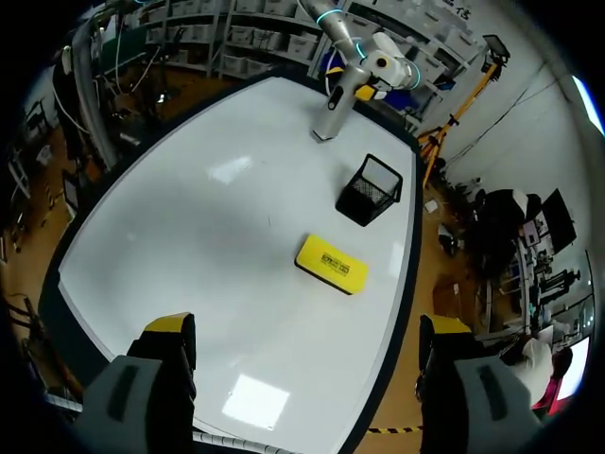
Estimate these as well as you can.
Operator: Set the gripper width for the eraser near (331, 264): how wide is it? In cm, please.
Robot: 5.2cm
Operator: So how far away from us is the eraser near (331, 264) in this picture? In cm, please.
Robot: 28.6cm
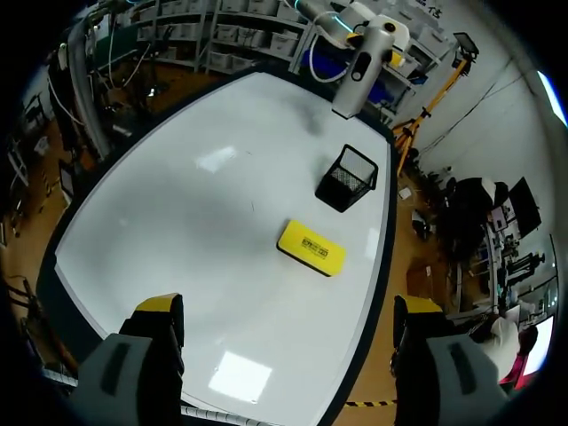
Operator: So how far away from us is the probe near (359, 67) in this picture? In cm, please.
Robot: 20.9cm
